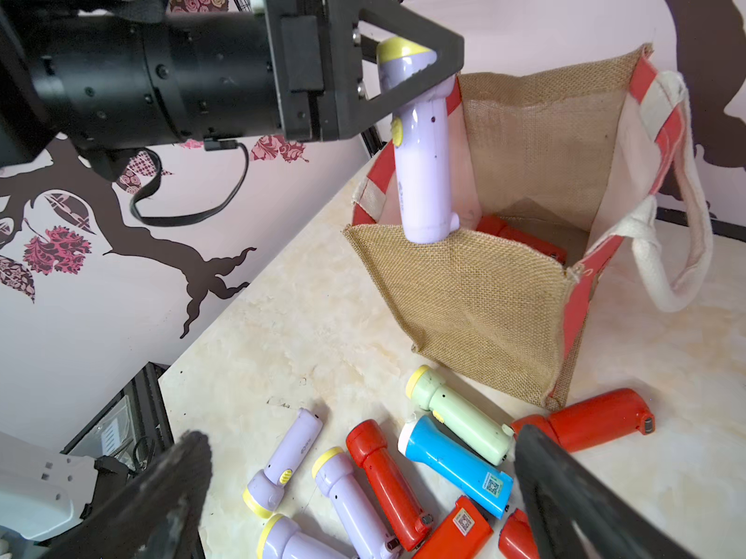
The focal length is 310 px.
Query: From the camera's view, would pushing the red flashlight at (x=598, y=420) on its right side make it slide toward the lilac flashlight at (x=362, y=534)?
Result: yes
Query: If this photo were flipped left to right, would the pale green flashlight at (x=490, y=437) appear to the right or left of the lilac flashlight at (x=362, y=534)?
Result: left
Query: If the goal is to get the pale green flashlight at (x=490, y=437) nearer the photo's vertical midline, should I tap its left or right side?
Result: right
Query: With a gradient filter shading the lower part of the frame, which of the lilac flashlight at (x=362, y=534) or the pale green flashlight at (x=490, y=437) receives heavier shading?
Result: the lilac flashlight
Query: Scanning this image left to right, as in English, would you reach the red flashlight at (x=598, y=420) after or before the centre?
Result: after
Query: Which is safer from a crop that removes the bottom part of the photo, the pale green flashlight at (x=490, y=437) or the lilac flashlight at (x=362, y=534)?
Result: the pale green flashlight
